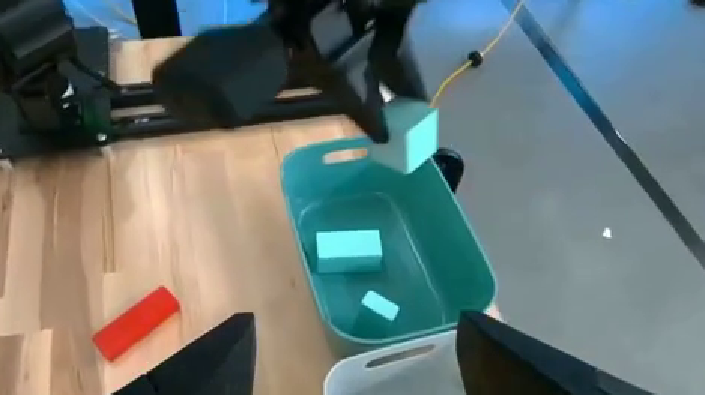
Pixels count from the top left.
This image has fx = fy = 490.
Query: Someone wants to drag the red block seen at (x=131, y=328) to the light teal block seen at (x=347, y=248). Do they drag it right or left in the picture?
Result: Right.
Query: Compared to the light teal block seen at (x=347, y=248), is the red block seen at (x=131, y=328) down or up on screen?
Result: Down.
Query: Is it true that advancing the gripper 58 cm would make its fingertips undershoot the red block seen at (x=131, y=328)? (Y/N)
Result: N.
